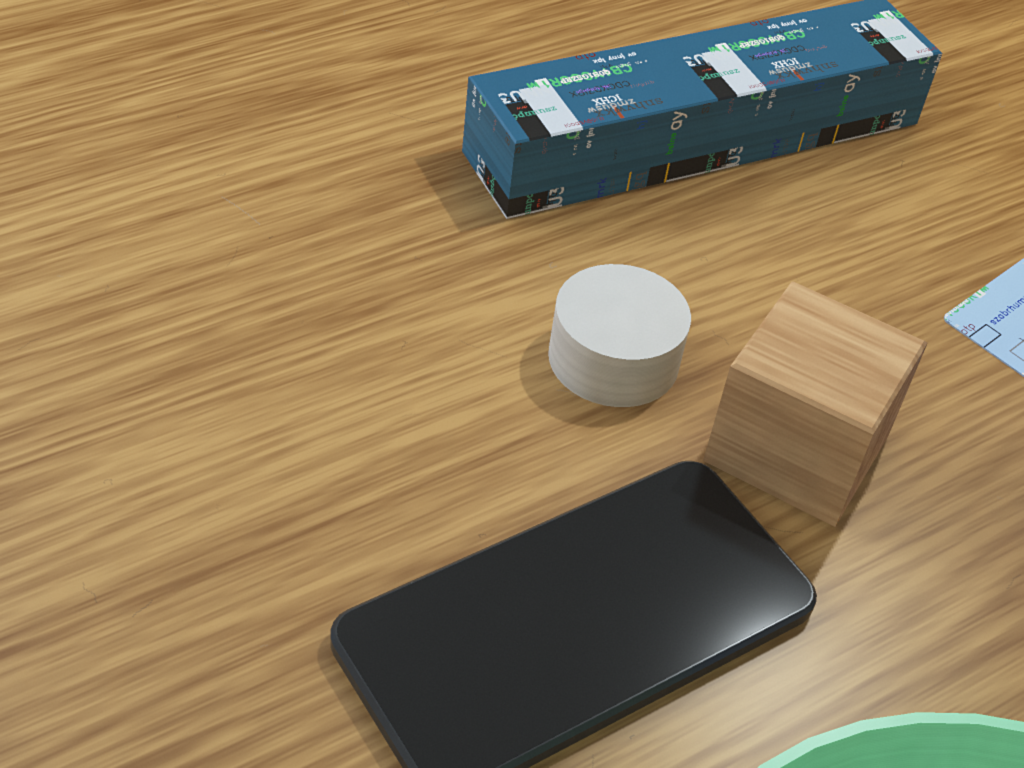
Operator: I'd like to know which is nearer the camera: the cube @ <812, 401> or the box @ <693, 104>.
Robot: cube
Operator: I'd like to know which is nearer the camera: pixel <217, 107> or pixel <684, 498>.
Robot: pixel <684, 498>
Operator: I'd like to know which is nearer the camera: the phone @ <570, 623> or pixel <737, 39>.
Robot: phone @ <570, 623>
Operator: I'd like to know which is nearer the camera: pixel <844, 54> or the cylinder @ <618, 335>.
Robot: cylinder @ <618, 335>
